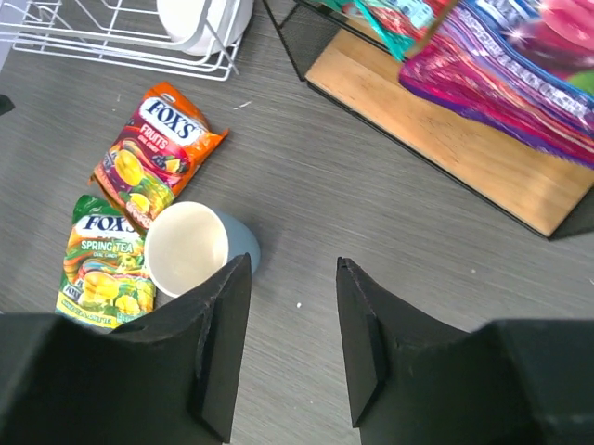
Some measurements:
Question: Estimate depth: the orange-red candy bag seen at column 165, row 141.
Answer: 0.407 meters.

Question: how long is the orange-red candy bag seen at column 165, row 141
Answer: 0.151 meters.

